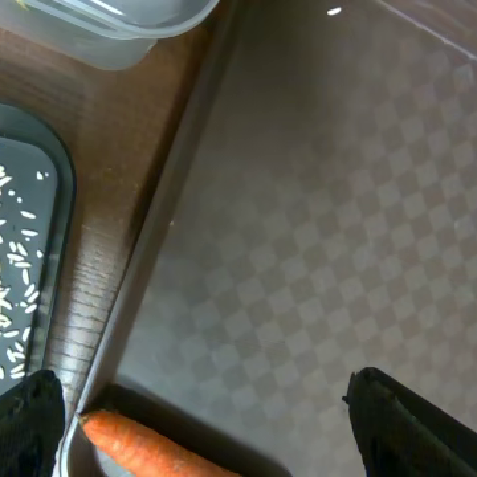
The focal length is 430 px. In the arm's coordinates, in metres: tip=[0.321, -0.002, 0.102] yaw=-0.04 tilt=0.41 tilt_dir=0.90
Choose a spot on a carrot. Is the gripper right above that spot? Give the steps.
Carrot: at (142, 451)
Spot straight below the gripper: (143, 281)
Offset right in the picture ≈ -0.004 m
Offset up in the picture ≈ -0.069 m
Picture right, in the arm's axes = (cos(yaw), sin(yaw)) = (cos(-0.04), sin(-0.04)) = (0.999, -0.040)
Picture up, in the arm's axes = (-sin(yaw), cos(yaw)) = (0.040, 0.999)
Move = offset right × picture right + offset up × picture up = -0.004 × (0.999, -0.040) + (-0.069) × (0.040, 0.999) = (-0.007, -0.069) m
Goal = tip + move = (0.321, -0.002) + (-0.007, -0.069) = (0.314, -0.071) m
Length of the move = √((-0.007)² + (-0.069)²) = 0.069 m
Lined up (within 0.02 m)? 0.069 ≥ 0.02, so no
